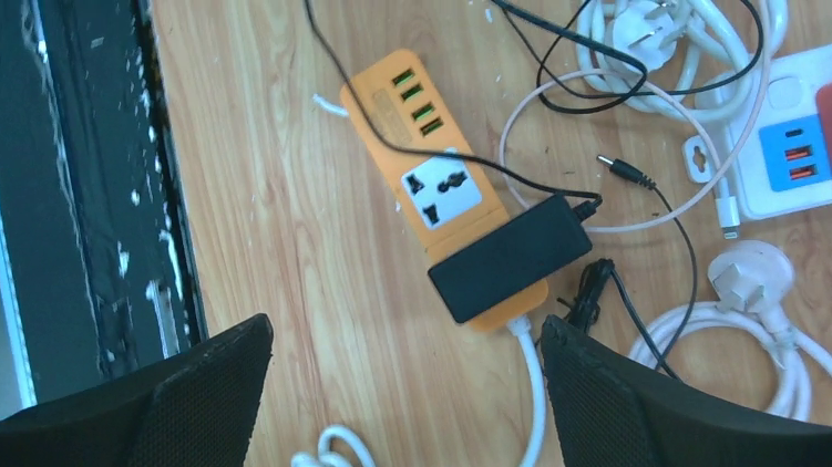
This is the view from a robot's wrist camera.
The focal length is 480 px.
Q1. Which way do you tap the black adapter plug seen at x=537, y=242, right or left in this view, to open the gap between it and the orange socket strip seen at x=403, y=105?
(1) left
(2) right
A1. 2

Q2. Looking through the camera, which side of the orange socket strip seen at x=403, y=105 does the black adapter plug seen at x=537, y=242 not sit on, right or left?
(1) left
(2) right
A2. 1

